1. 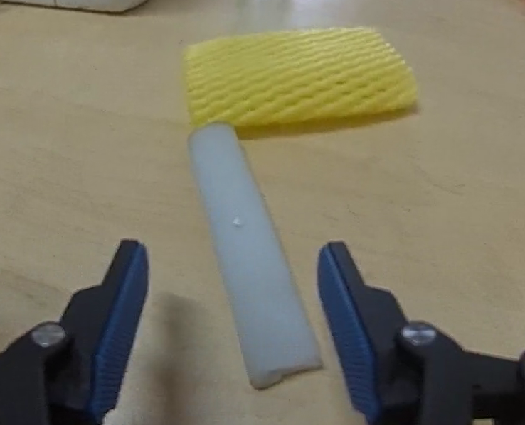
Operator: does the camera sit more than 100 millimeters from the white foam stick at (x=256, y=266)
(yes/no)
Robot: yes
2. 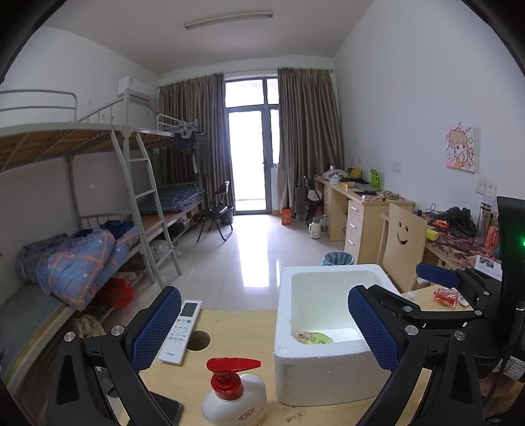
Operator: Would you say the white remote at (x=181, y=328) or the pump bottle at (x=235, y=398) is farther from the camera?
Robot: For the white remote at (x=181, y=328) versus the pump bottle at (x=235, y=398), the deeper object is the white remote.
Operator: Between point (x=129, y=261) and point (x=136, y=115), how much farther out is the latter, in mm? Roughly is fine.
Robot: The depth of point (x=136, y=115) exceeds that of point (x=129, y=261) by 559 millimeters.
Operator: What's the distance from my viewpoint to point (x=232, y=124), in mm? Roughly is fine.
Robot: The camera is separated from point (x=232, y=124) by 3230 millimeters.
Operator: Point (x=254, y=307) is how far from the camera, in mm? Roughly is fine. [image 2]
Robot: From the lens, point (x=254, y=307) is about 1444 millimeters away.
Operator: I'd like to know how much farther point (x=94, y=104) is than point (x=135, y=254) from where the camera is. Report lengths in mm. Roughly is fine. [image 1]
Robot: The depth offset of point (x=94, y=104) relative to point (x=135, y=254) is 93 millimeters.
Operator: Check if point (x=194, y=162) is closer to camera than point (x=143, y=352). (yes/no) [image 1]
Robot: no
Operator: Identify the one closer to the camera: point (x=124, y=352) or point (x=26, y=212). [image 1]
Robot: Measured from the camera, the closer of point (x=124, y=352) and point (x=26, y=212) is point (x=124, y=352).
